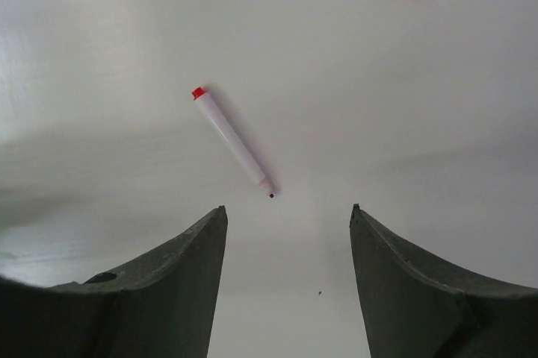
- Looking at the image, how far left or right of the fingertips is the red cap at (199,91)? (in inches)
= 2.2 left
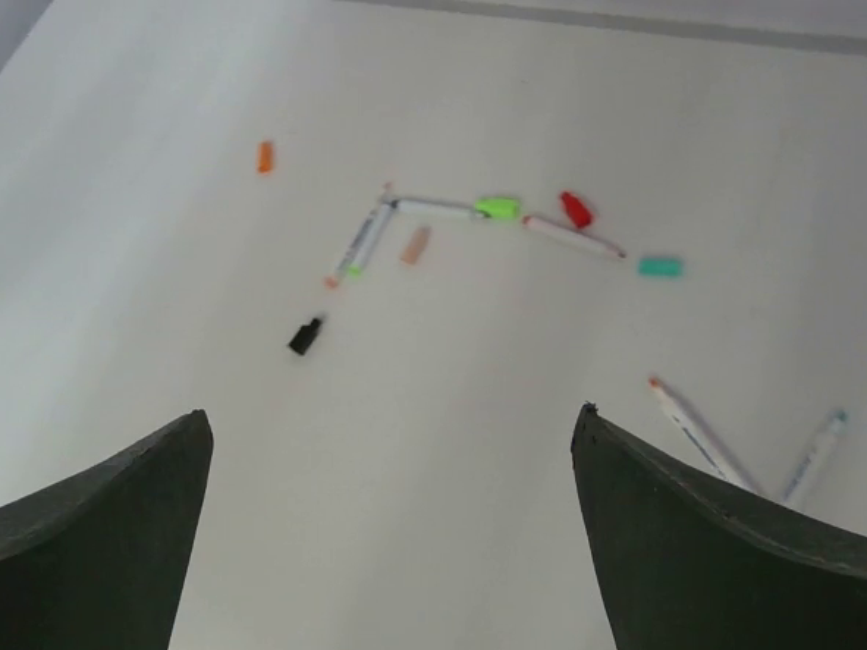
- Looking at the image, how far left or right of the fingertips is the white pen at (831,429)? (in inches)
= 11.3 right
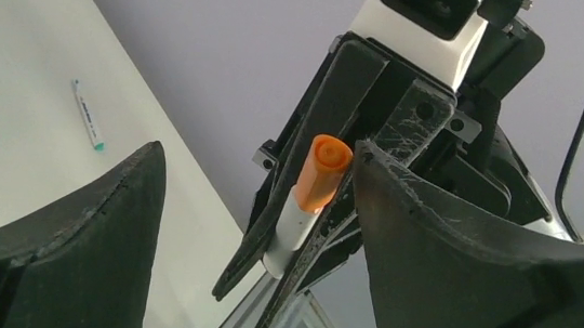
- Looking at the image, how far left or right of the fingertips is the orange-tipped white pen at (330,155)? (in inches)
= 0.8 right
